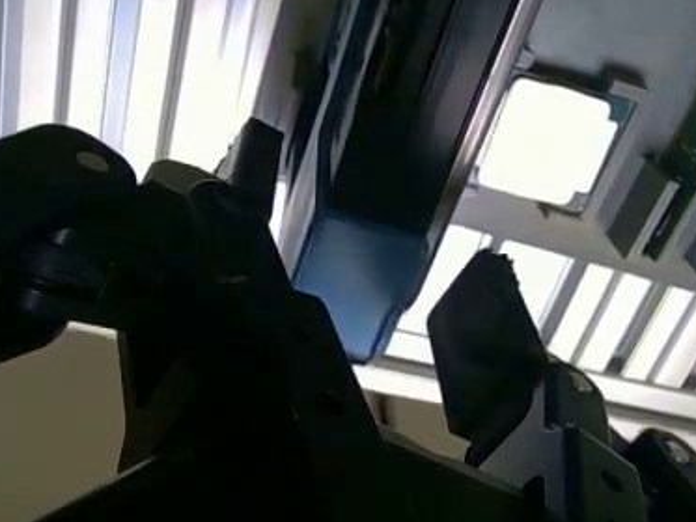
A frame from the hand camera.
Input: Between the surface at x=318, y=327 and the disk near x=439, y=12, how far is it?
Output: Approx. 5.6 centimeters.
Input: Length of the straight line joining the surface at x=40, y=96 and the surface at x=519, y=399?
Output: Approx. 23.0 centimeters.
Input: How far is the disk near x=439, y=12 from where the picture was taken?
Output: Approx. 11.5 centimeters.
